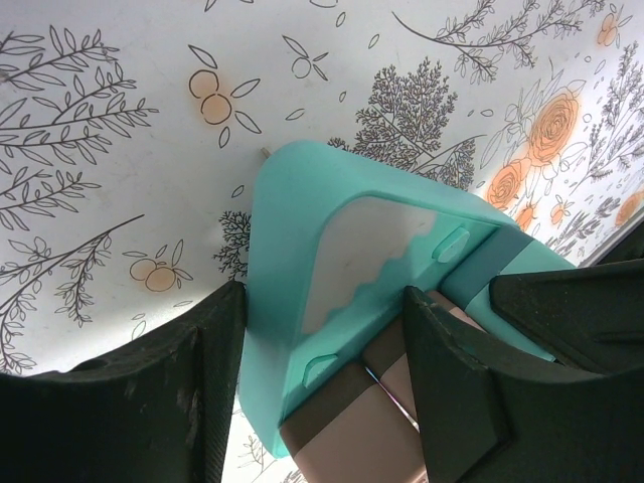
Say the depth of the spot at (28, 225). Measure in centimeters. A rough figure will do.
11 centimeters
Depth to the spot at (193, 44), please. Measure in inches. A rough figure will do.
4 inches
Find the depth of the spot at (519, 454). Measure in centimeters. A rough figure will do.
6 centimeters
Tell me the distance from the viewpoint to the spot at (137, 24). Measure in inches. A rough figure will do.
4 inches
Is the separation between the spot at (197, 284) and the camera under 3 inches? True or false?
false
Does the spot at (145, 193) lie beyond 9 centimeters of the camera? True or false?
true
